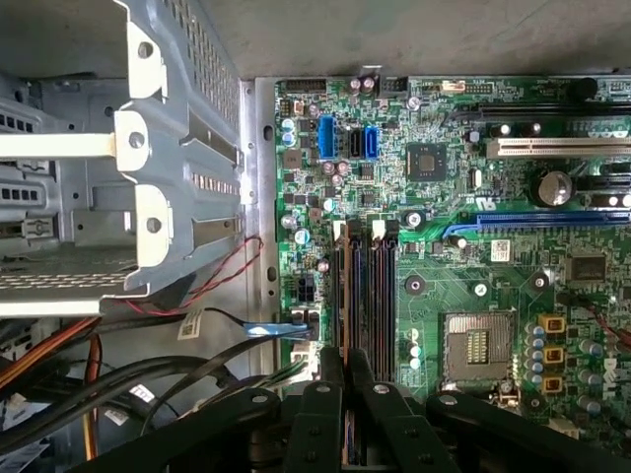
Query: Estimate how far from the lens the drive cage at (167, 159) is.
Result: roughly 10.4 centimetres
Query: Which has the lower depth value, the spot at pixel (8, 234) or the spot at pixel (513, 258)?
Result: the spot at pixel (8, 234)
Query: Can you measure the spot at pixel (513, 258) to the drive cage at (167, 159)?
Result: roughly 20.5 centimetres
